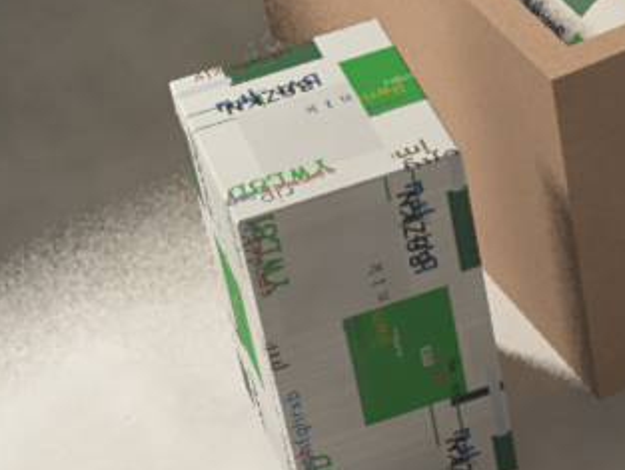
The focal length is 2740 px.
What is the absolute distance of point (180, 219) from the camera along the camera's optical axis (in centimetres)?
95.4

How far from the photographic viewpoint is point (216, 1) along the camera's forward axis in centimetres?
106.4

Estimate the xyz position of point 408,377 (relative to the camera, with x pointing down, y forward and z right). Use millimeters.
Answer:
(41, 788, 28)

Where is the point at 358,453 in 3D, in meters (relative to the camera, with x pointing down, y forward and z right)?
(0.063, 0.798, 0.013)

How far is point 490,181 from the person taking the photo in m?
0.86

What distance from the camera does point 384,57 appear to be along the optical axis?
31.24 inches

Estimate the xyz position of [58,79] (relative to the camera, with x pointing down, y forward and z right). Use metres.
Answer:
(-0.059, 1.039, -0.096)

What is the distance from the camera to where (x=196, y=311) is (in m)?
0.91

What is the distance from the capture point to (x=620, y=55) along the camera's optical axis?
773mm

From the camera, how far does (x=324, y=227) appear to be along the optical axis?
750 millimetres

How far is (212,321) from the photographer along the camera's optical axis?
905 millimetres

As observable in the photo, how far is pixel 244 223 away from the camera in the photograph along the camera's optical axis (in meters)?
0.74
